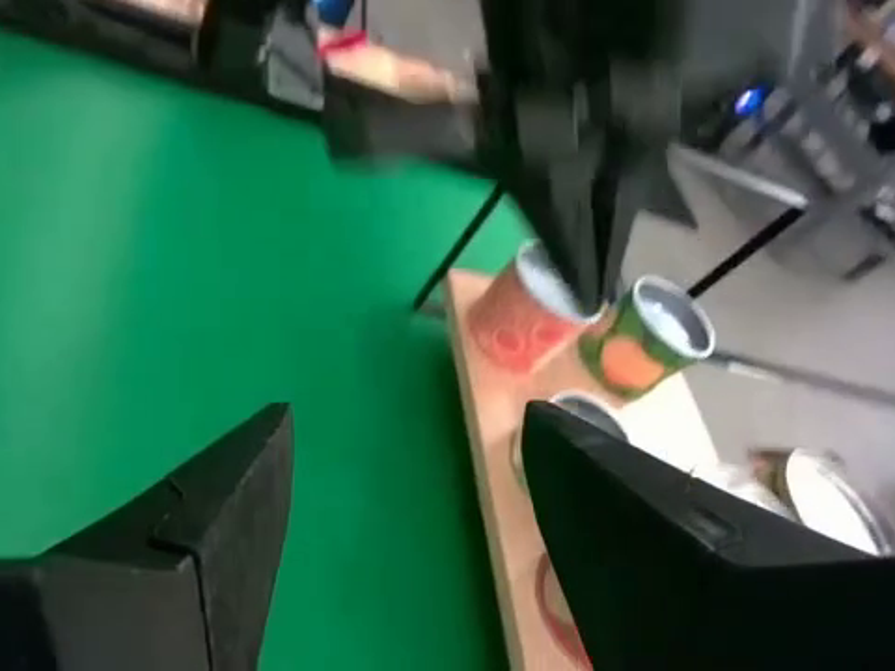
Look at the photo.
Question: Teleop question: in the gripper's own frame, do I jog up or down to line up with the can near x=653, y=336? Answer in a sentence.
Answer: In gripper coordinates, pointing straight at the can near x=653, y=336 requires the gripper to move down.

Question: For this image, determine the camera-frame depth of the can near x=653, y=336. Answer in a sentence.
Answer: The can near x=653, y=336 sits 37.9cm from the camera.

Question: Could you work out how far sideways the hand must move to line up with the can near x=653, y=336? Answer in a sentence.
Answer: With respect to the gripper tips, the lateral displacement of the can near x=653, y=336 is 16.9cm right.

